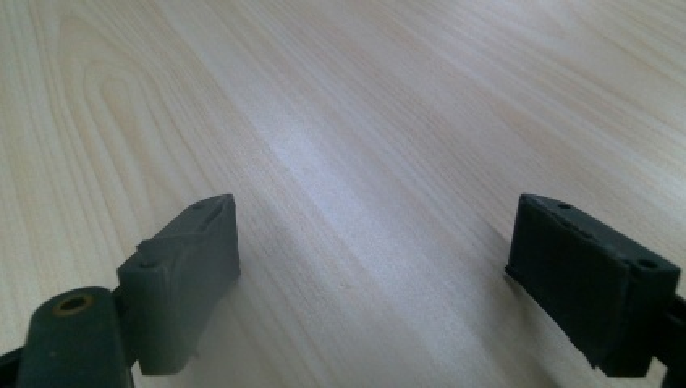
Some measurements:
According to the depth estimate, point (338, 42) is 151mm from the camera.
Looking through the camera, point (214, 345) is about 94mm away.
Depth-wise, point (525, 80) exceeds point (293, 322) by 43mm.
